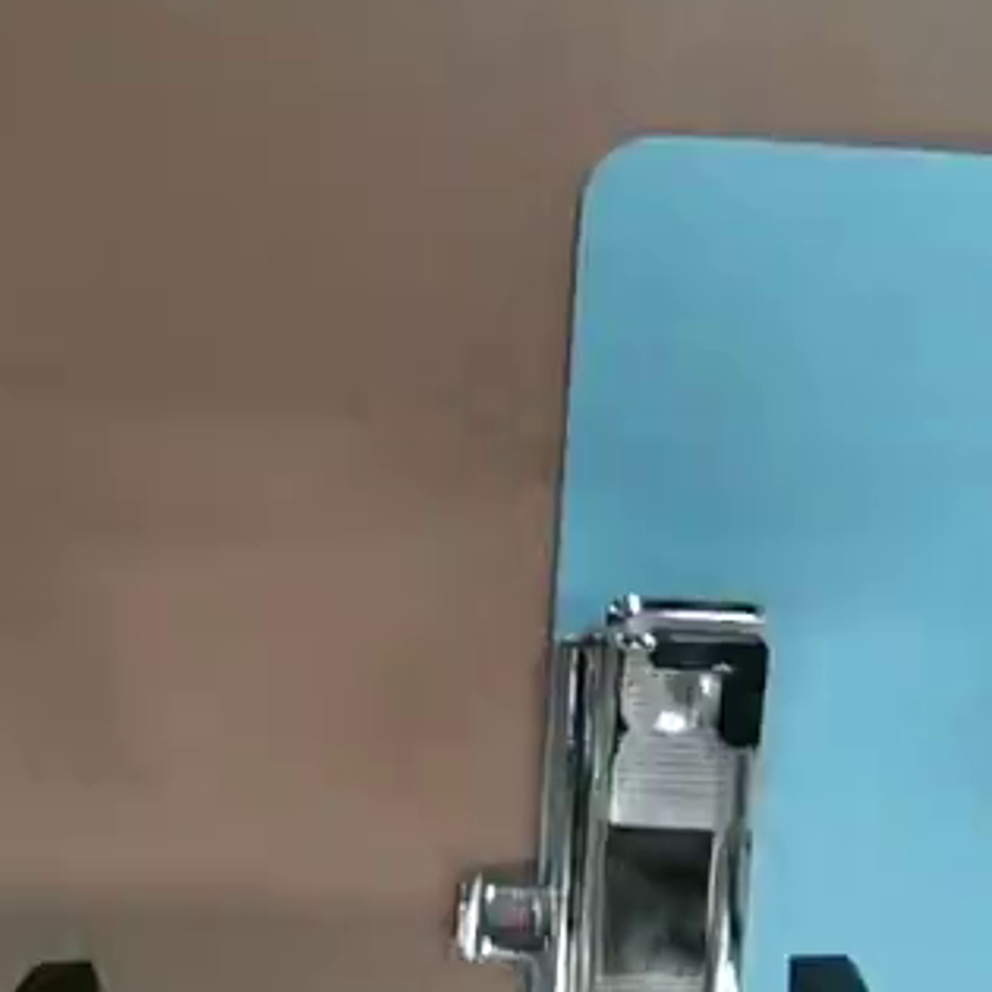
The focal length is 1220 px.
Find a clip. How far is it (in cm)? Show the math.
Pixel: (653, 917)
Edges: (458, 920), (741, 943)
Size in the image = sqrt((741 - 458)**2 + (943 - 920)**2) = 284 px
Real size ~ 4.0 cm
Depth = focal length * real size / size in the image = 1220 * 4.0 / 284 = 17.2 cm
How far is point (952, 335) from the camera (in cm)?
16.4
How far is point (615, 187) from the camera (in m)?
0.16
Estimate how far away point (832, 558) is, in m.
0.17
